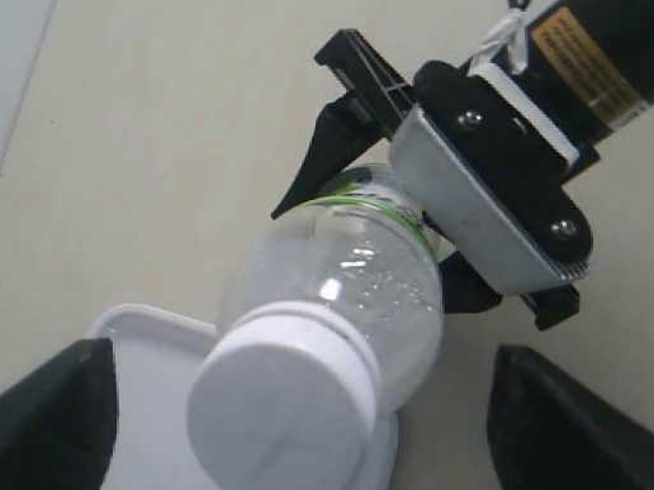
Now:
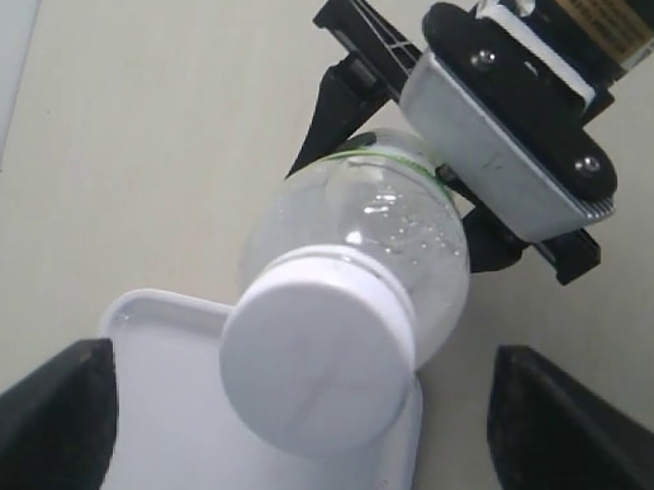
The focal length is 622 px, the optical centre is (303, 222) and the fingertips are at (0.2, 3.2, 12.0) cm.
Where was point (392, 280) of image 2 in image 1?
[359, 341]
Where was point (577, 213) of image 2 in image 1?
[550, 273]
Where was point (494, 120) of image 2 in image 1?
[476, 179]
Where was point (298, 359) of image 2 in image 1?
[261, 419]
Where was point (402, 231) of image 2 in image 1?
[376, 286]
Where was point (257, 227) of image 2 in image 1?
[238, 270]
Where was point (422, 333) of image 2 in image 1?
[389, 386]
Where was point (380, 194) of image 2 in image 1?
[359, 248]
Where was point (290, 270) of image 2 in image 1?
[260, 329]
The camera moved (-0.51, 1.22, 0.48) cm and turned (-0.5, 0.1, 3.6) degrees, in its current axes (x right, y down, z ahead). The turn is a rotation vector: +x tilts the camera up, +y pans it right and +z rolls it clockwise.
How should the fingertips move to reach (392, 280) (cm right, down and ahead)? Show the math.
In image 1: (359, 341)
Lens distortion: small
Corrected for the turn = (359, 341) rotated by (0.5, -0.1, -3.6) degrees = (365, 332)
Shift in y = 332 - 280 = 52 px
Pixels from centre = 332 - 222 = 110 px
Depth = (focal length * move down - pixels from centre * move ahead) / shift = (622 * 1.22 - 110 * 0.48) / 52 = (758.84 - 52.8) / 52 = 706.04 / 52 = 13.6 cm
Right of the camera = (x - centre x) * depth / focal length = (392 - 303) * 13.6 / 622 = 1.9 cm
Down from the camera = (y - centre y) * depth / focal length = (280 - 222) * 13.6 / 622 = 1.3 cm
From the fingertips = (right, down, depth) - fingertips = (1.9, 1.3, 13.6) - (0.2, 3.2, 12.0) = (1.7, -1.9, 1.6) cm
Would closing now pinch that exact spot? no
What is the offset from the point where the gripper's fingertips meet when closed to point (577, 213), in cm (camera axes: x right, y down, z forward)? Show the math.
In image 1: (550, 273)
Lens distortion: small
Corrected for the turn = (550, 273) rotated by (0.5, -0.1, -3.6) degrees = (551, 252)
Shift in y = 252 - 213 = 39 px
Pixels from centre = 252 - 222 = 30 px
Depth = (focal length * move down - pixels from centre * move ahead) / shift = (622 * 1.22 - 30 * 0.48) / 39 = (758.84 - 14.4) / 39 = 744.44 / 39 = 19.1 cm
Right of the camera = (x - centre x) * depth / focal length = (577 - 303) * 19.1 / 622 = 8.4 cm
Down from the camera = (y - centre y) * depth / focal length = (213 - 222) * 19.1 / 622 = -0.3 cm
From the fingertips = (right, down, depth) - fingertips = (8.4, -0.3, 19.1) - (0.2, 3.2, 12.0) = (8.2, -3.5, 7.1) cm
Would closing now pinch that exact spot? no
